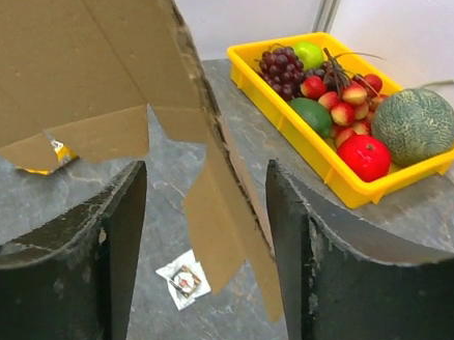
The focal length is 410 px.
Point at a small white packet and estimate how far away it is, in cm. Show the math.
Location: (183, 275)
Edge pixels: (173, 260), (195, 298)
Span in pixels = √((195 - 173)² + (298 - 260)²) = 44 px
True span ≈ 5.0 cm
Distance = focal length × true span / span in pixels = 410 × 5.0 / 44 = 46.6 cm
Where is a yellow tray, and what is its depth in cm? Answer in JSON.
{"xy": [319, 153], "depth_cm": 58.8}
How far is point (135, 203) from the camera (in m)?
0.123
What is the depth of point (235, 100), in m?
0.732
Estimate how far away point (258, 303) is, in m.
0.449
